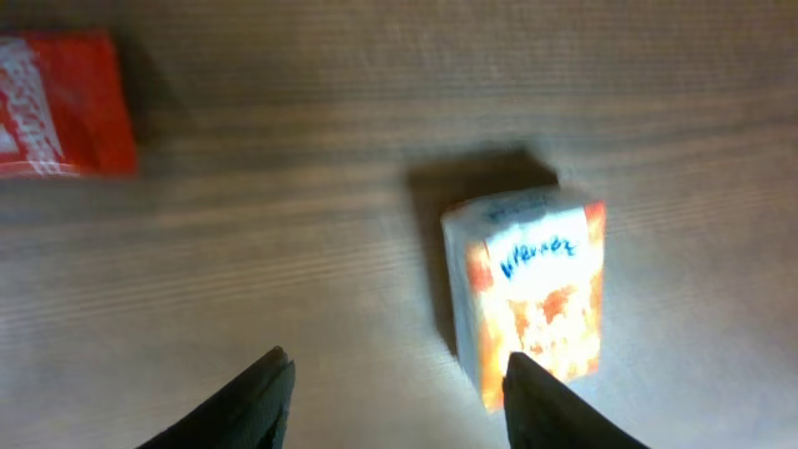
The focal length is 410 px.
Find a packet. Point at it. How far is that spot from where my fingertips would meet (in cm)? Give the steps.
Where the fingertips would meet: at (394, 371), depth ≈ 9.5 cm
Packet: at (65, 122), depth ≈ 10.1 cm
Forward = object depth - fingertip depth = 10.1 - 9.5 = 0.6 cm
Right of the fingertips ≈ -8.3 cm
Down from the fingertips ≈ -6.0 cm
Total distance = sqrt(forward^2 + right^2 + down^2) = sqrt(0.6^2 + (-8.3)^2 + (-6.0)^2) = 10.3 cm
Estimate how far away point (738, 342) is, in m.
0.225
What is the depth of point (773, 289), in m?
0.215
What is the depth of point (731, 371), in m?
0.234
